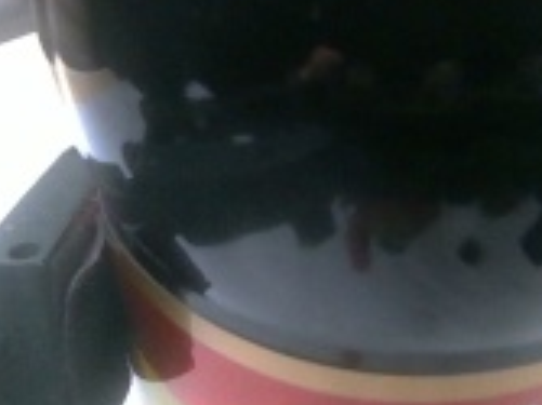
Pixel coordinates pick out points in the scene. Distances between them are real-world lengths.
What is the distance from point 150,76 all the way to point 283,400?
0.110 feet

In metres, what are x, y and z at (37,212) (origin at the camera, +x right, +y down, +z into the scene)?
(-0.026, 0.001, 0.079)

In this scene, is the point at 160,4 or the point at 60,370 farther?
the point at 60,370

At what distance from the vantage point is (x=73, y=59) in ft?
0.186

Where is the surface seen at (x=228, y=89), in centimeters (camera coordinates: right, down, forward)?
(-0.3, -0.8, 4.9)

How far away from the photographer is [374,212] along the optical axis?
1.99 inches

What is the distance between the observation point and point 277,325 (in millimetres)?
62

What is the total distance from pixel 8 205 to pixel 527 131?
0.815 ft

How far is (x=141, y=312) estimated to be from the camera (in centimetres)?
7.6

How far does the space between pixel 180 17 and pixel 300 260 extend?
2.1cm

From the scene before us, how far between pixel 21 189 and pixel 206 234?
0.233 metres

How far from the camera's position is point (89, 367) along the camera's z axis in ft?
0.259

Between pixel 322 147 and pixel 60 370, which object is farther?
pixel 60 370

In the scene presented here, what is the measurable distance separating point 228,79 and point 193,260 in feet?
0.063

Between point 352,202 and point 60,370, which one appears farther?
point 60,370

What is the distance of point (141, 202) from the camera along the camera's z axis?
6.1cm

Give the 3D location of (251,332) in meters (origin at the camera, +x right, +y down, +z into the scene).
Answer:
(-0.002, 0.011, 0.064)

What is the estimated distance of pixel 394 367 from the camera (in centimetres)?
6.2

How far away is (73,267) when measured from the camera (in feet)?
0.249

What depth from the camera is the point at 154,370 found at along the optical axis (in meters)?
0.081
